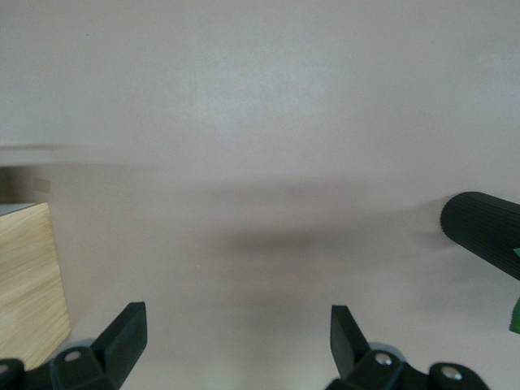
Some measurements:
Measured at the fingertips, my distance to the ribbed black cylinder located at 481,221 is 43.7 cm.
